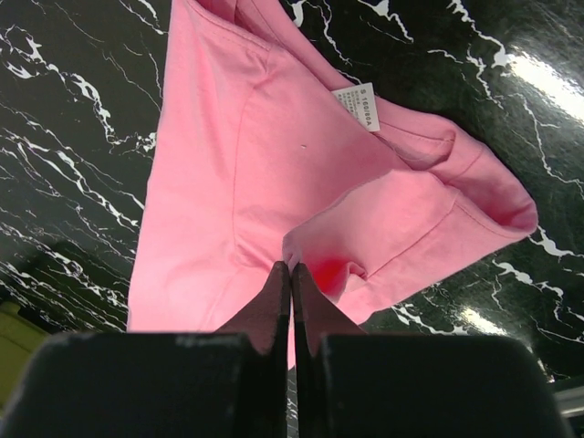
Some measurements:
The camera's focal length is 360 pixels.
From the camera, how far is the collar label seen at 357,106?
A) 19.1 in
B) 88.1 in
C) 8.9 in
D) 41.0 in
C) 8.9 in
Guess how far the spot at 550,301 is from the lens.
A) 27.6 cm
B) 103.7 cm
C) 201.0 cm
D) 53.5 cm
A) 27.6 cm
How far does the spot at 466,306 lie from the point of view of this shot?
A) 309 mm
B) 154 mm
A) 309 mm
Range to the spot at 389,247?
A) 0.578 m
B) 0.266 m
B) 0.266 m
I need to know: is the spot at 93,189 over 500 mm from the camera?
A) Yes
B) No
B) No
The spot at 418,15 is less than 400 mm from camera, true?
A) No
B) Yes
B) Yes
